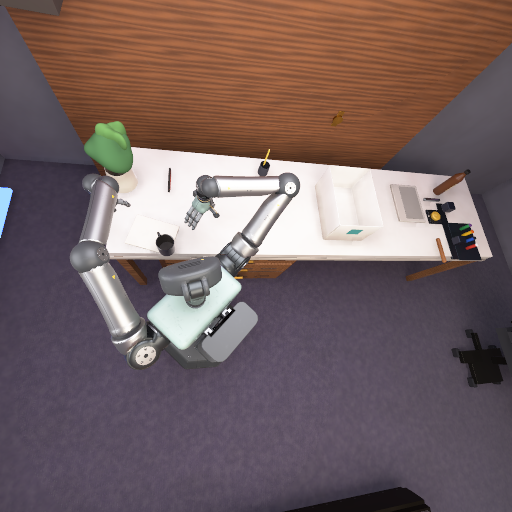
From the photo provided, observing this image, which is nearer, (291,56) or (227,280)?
(227,280)

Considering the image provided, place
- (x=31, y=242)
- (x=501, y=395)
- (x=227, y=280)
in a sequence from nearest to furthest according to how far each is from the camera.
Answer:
(x=227, y=280) < (x=31, y=242) < (x=501, y=395)

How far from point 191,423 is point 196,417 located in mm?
48

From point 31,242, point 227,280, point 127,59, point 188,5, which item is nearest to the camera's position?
point 227,280

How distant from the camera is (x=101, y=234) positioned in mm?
794

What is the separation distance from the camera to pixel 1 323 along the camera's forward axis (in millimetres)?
1809

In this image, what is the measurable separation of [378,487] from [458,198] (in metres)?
2.290

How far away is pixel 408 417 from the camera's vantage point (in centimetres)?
218.8

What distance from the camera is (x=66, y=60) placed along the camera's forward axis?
1265 millimetres

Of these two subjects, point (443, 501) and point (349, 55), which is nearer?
point (349, 55)

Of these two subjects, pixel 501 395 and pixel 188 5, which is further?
pixel 501 395

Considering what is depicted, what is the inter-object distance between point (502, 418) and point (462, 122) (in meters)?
2.613

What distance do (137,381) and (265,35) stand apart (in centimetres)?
221.4

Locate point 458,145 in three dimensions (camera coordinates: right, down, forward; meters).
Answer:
(1.824, -0.995, 2.356)

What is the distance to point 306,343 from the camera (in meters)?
2.206

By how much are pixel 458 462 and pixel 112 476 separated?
2.649m

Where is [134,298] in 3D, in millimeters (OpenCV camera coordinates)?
(-946, 331, 2037)

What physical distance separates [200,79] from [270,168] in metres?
0.638

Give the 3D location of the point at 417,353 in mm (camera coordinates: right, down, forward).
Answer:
(1475, 890, 2389)

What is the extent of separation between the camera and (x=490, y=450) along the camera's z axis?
224.5 cm

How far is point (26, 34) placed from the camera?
1.152 metres

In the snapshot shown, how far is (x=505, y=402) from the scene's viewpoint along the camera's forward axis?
95.20 inches

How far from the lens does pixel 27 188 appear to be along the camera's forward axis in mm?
2131
